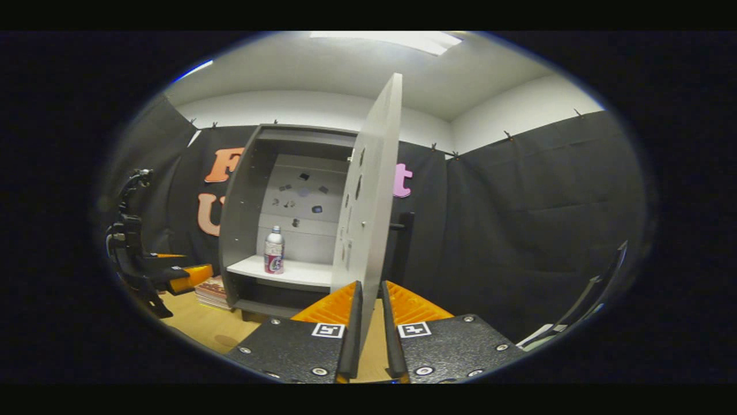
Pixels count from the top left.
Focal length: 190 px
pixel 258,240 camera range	554 millimeters
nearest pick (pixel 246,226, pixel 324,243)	pixel 246,226
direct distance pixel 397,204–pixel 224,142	1039 millimeters
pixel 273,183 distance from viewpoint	583 millimeters
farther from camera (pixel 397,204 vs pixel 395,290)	pixel 397,204
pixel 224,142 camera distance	668 millimeters
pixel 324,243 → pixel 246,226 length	273 millimeters
